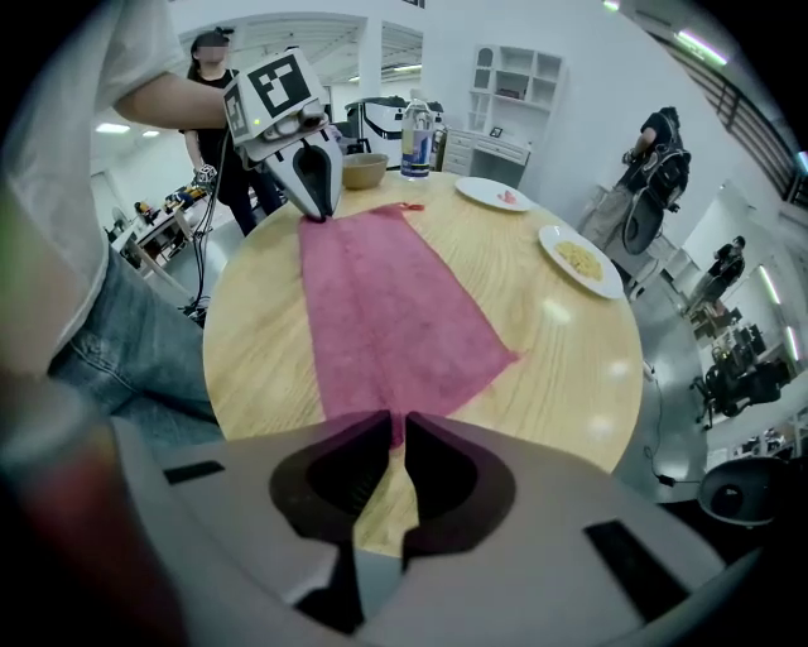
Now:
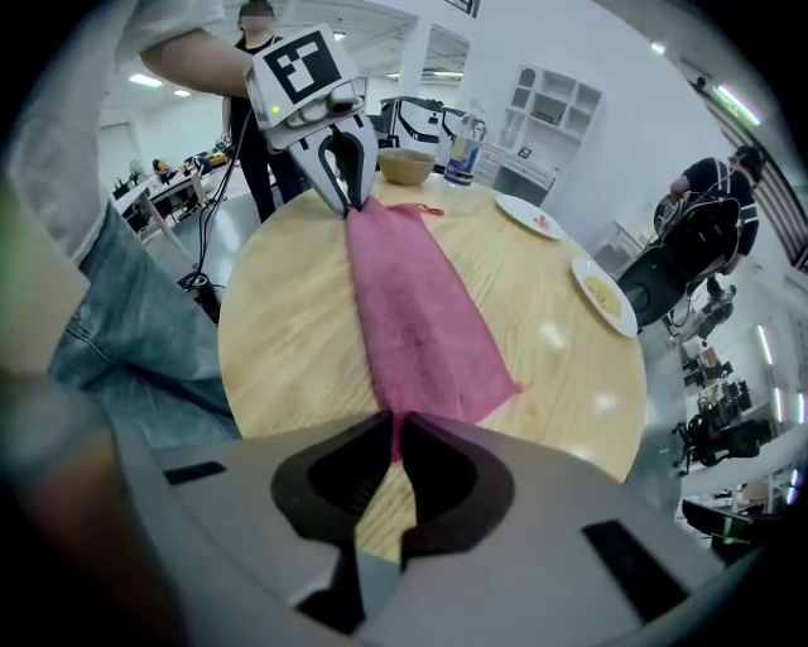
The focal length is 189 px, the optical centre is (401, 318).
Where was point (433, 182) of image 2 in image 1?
[390, 180]
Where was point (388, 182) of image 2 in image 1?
[346, 189]
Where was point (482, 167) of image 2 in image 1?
[456, 154]
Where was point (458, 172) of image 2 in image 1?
[413, 165]
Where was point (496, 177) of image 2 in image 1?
[472, 161]
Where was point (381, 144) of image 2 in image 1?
[351, 150]
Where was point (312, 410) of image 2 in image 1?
[281, 408]
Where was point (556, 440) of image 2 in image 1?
[527, 417]
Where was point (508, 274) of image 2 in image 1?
[465, 256]
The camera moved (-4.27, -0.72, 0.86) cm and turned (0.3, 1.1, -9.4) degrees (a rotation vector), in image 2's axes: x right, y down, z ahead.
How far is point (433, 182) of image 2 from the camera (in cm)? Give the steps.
Match in image 1: (390, 180)
Lens distortion: too large to triangulate
Depth ~ 33.7 cm
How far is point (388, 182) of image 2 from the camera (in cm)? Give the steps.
Match in image 1: (346, 189)
Lens distortion: too large to triangulate
Depth ~ 30.9 cm
